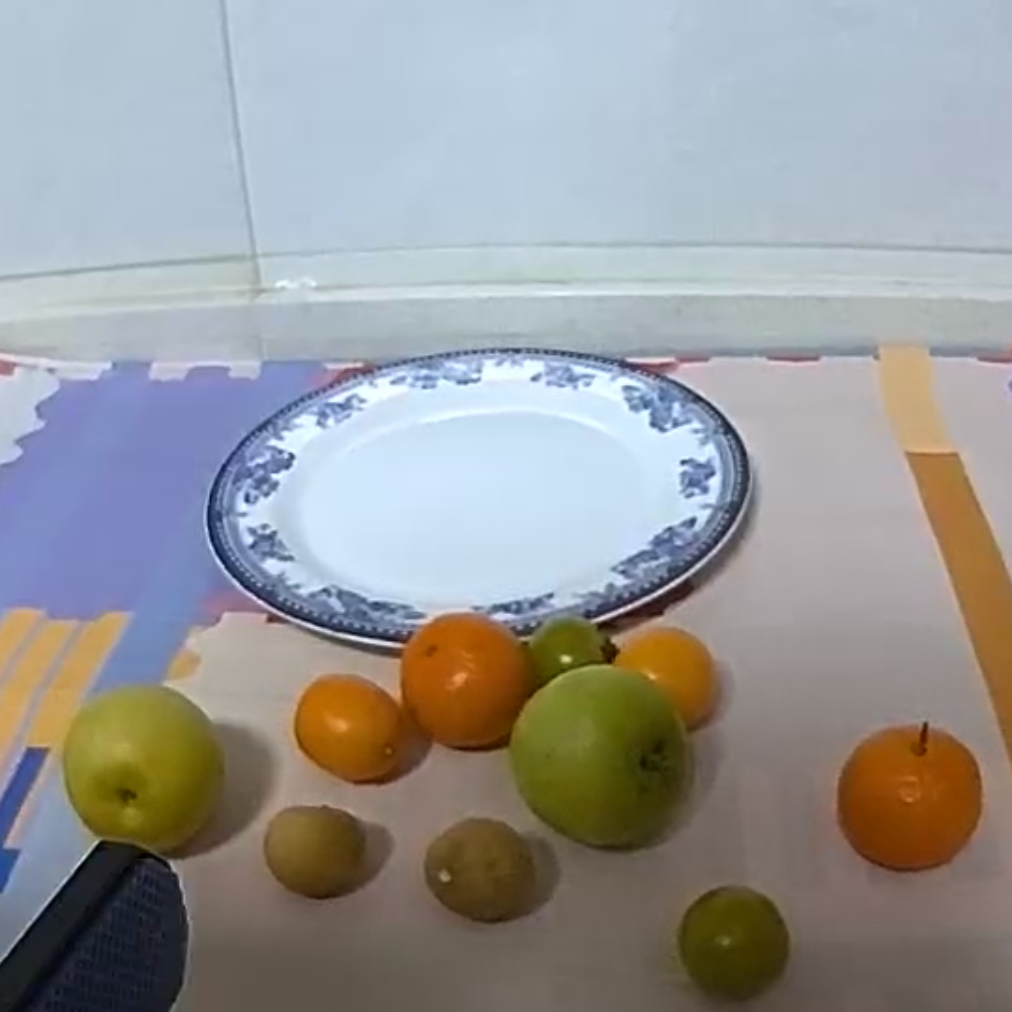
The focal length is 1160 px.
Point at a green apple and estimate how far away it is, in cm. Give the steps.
Location: (603, 758)
Endpoints: (520, 714), (684, 796)
Apparent size = √((684 − 520)² + (796 − 714)²) = 183 px
Actual size ≈ 5.0 cm
Distance = focal length × actual size ÷ apparent size = 1160 × 5.0 ÷ 183 = 31.7 cm
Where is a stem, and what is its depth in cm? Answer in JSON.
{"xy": [925, 741], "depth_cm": 30.1}
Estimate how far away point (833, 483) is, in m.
0.479
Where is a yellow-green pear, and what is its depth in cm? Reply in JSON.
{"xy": [144, 767], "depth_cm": 29.1}
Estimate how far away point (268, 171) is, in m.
0.521
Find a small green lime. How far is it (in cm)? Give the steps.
Location: (734, 941)
Endpoints: (676, 944), (790, 944)
Apparent size = 790 − 676 = 114 px
Actual size ≈ 2.8 cm
Distance = focal length × actual size ÷ apparent size = 1160 × 2.8 ÷ 114 = 28.5 cm
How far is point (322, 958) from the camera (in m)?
0.282
